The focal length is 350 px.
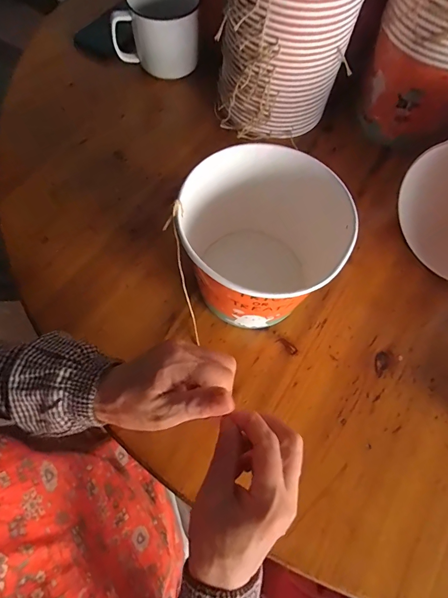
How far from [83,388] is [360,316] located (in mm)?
316

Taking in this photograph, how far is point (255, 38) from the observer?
0.414m

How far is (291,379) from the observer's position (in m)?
0.394

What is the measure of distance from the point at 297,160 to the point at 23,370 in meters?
0.313

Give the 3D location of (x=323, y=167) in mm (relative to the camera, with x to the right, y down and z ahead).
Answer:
(98, -129, 347)

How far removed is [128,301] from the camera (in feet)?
1.383

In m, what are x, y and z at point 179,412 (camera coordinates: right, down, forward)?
(-0.031, 0.080, 0.248)

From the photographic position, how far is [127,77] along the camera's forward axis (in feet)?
1.836

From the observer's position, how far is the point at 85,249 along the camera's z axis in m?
0.442

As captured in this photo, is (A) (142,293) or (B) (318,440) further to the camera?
(A) (142,293)

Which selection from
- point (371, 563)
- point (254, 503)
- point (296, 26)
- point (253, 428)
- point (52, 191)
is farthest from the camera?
point (52, 191)

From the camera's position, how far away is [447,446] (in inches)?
14.72

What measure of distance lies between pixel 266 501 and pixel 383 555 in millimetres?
199

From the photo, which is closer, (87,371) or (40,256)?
(87,371)

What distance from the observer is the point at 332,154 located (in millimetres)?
515

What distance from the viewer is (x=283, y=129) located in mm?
524

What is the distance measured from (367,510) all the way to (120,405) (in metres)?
0.269

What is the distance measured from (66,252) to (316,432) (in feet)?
1.185

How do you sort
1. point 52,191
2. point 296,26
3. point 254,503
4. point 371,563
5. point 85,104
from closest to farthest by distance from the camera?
point 254,503 < point 371,563 < point 296,26 < point 52,191 < point 85,104

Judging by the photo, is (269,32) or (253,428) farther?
(269,32)

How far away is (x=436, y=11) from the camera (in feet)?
1.219

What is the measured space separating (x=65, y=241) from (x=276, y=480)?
1.213 feet

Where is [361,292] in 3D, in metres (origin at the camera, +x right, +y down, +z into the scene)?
(0.171, -0.008, 0.438)
